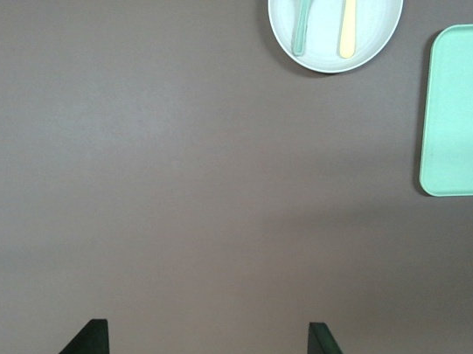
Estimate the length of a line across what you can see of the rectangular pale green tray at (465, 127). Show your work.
Physical size ≈ 26.7 cm
Edge pixels: (463, 25), (463, 195)
Apparent size = 195 - 25 = 170 px
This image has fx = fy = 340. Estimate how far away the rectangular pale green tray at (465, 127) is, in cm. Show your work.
Distance = focal length · physical size / apparent size = 340 · 26.7 / 170 = 53.4 cm
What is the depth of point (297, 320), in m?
0.637
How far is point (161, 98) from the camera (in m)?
0.555
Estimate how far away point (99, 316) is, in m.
0.644
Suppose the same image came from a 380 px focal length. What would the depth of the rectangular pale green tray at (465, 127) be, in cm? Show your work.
Distance = focal length · physical size / apparent size = 380 · 26.7 / 170 = 59.7 cm
